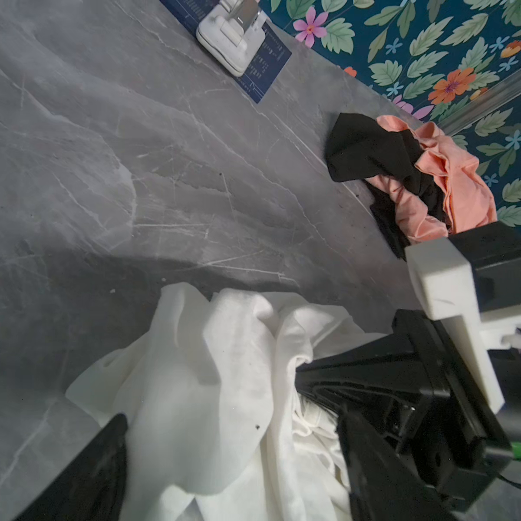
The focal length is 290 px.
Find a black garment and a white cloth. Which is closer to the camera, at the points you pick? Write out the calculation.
Black garment: at (367, 150), depth ≈ 37.4 cm
White cloth: at (229, 443), depth ≈ 13.9 cm
Depths: 13.9 < 37.4
Closer to the camera: white cloth
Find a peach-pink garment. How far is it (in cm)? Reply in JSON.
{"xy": [446, 161], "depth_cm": 39.8}
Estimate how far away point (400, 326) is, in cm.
21.4
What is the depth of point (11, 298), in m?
0.181
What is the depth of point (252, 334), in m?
0.182
